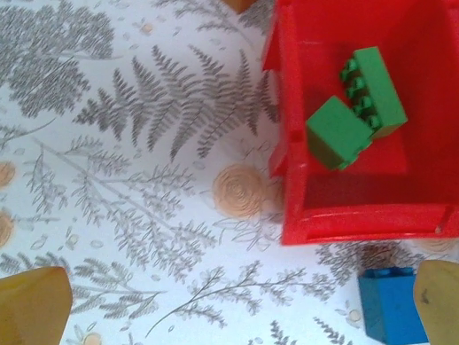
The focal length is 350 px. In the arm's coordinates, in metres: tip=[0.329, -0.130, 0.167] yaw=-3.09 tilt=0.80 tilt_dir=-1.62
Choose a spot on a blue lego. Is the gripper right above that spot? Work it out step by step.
Blue lego: pixel (388, 303)
Spot straight below the gripper: (219, 279)
Error right in the picture ~ 0.102 m
Error up in the picture ~ -0.015 m
Picture right, in the arm's axes = (cos(yaw), sin(yaw)) = (cos(-3.09), sin(-3.09)) = (-0.999, -0.052)
Picture up, in the arm's axes = (-sin(yaw), cos(yaw)) = (0.052, -0.999)
Move = error right * picture right + error up * picture up = 0.102 * (-0.999, -0.052) + (-0.015) * (0.052, -0.999) = (-0.103, 0.010) m
Target = tip + move = (0.329, -0.130) + (-0.103, 0.010) = (0.226, -0.120) m
Length of the move = sqrt((-0.103)**2 + 0.010**2) = 0.103 m
Lined up (within 0.02 m)? 0.103 >= 0.02, so no
